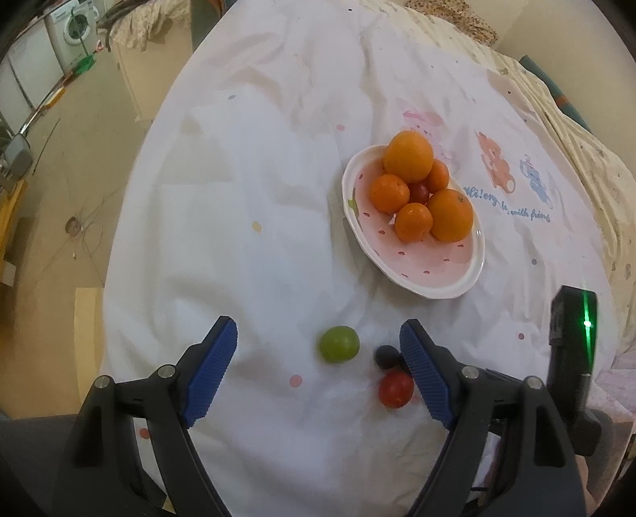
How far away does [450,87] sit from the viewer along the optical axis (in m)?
0.408

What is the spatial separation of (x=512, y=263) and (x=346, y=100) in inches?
13.27

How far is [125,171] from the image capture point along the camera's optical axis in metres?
0.703

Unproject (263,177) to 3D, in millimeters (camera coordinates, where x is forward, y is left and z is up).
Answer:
(222, 51, 76)

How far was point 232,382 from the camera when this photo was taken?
159 millimetres

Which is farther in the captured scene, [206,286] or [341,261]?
[341,261]

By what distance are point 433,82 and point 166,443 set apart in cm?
62.3

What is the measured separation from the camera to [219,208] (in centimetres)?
19.5

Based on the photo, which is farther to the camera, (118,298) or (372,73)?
(372,73)

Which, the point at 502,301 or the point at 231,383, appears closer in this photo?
the point at 231,383

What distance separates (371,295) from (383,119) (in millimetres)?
253

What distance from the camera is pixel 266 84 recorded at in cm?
26.0

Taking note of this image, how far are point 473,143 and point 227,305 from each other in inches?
17.78

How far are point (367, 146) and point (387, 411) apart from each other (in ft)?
0.956

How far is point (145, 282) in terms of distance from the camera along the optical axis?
0.595 ft

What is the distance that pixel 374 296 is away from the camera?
0.230 meters

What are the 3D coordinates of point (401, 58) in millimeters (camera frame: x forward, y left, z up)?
(395, -187, 443)

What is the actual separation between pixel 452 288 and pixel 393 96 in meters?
0.324

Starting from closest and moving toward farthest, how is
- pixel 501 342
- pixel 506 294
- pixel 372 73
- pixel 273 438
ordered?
pixel 273 438
pixel 501 342
pixel 506 294
pixel 372 73

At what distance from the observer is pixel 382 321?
22.5 cm

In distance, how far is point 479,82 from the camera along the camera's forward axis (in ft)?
1.599

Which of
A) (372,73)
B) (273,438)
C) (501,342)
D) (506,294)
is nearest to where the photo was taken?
(273,438)

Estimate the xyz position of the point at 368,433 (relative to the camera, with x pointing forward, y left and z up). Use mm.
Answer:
(178, -45, -155)
